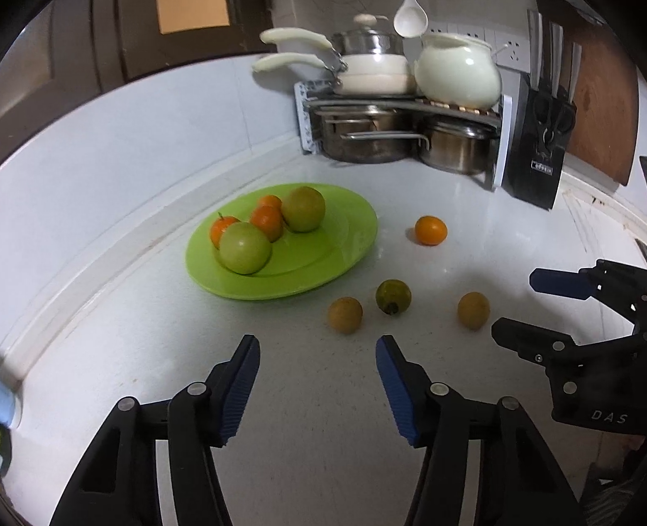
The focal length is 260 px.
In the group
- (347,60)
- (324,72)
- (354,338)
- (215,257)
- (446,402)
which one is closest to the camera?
(446,402)

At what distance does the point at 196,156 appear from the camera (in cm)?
34.9

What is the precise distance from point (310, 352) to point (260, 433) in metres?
0.070

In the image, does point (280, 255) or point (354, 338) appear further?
point (280, 255)

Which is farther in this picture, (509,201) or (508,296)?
(509,201)

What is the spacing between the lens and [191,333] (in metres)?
0.200

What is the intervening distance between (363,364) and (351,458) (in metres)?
0.067

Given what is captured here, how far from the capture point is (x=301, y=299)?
220mm

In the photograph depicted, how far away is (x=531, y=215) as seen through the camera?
0.977 ft

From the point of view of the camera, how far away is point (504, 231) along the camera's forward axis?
10.62 inches

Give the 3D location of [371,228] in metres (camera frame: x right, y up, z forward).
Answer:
(0.050, 0.036, 0.261)

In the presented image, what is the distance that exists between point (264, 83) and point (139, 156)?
0.272m

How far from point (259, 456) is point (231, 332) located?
106 millimetres

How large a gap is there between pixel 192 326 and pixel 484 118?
1.531 ft

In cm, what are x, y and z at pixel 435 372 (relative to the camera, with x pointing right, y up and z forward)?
(7.9, -7.6, 15.4)

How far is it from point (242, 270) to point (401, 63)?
1.487 ft

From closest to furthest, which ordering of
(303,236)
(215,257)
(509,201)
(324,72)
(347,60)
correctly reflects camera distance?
1. (215,257)
2. (303,236)
3. (509,201)
4. (347,60)
5. (324,72)

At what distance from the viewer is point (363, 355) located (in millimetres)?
173

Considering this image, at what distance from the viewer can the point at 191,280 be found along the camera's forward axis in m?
0.255

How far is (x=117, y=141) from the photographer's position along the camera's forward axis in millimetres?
231

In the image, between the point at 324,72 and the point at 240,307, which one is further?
the point at 324,72

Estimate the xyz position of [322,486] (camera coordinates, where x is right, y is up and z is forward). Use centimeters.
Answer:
(0.0, -12.9, 10.5)

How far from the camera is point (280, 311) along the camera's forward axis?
21.2 cm
